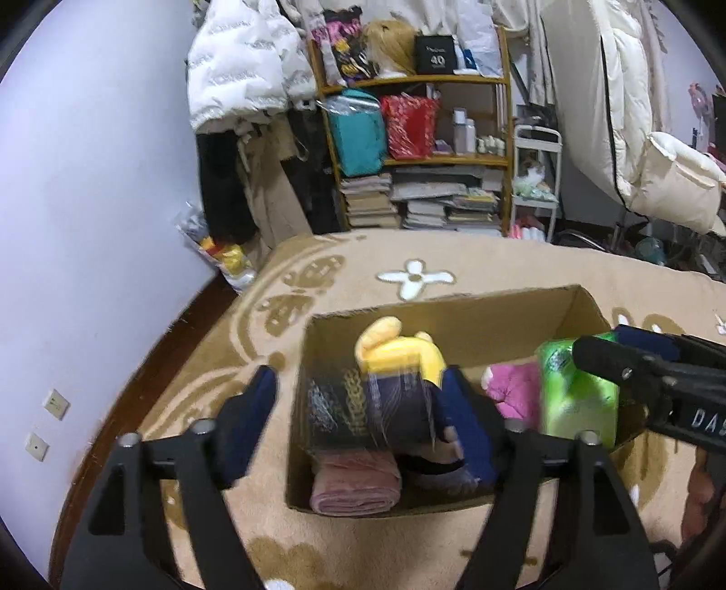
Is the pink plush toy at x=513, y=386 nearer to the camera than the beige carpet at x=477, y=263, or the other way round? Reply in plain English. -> In this photo, of the beige carpet at x=477, y=263 and the pink plush toy at x=513, y=386, the one closer to the camera is the pink plush toy.
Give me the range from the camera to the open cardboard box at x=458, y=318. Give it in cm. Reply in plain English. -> Measured from the camera, the open cardboard box at x=458, y=318 is 21.6 cm away.
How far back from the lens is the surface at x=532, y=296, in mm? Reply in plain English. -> Relative to the camera, the surface at x=532, y=296 sits at a depth of 198 mm.
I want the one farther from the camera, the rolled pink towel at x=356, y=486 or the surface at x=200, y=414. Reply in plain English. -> Given the rolled pink towel at x=356, y=486 and the surface at x=200, y=414, the farther one from the lens is the surface at x=200, y=414.
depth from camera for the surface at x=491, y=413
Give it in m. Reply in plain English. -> The surface at x=491, y=413 is at a depth of 0.076 m.
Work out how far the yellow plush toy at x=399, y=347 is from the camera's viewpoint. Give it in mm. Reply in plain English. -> From the lens, the yellow plush toy at x=399, y=347 is about 199 mm away.
